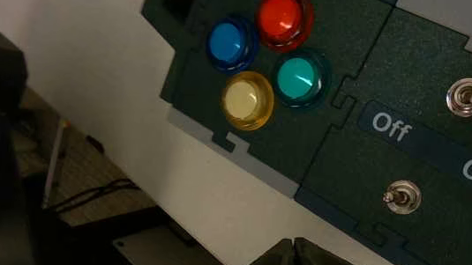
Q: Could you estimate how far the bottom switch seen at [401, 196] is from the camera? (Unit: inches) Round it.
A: 7 inches
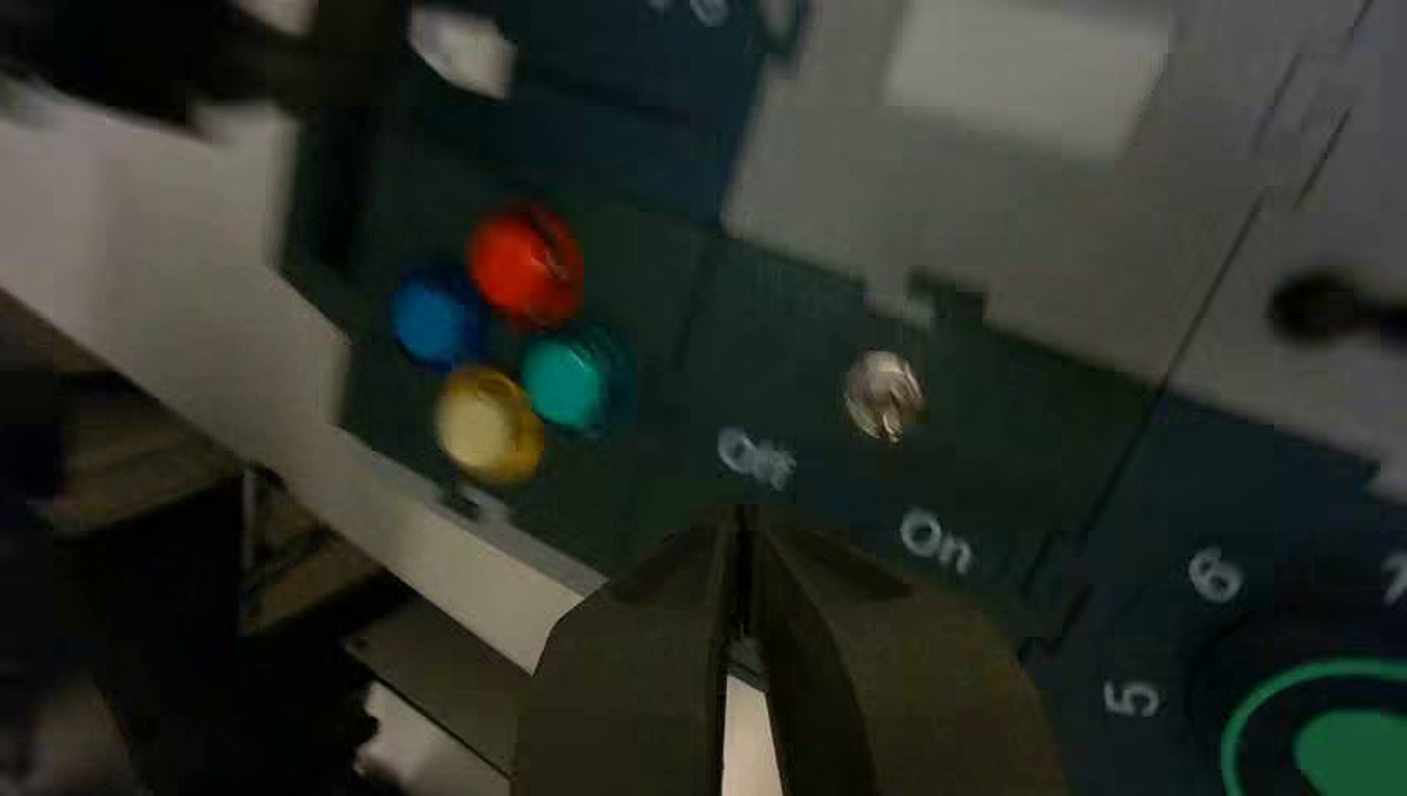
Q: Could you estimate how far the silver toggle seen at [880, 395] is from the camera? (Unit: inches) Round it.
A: 6 inches
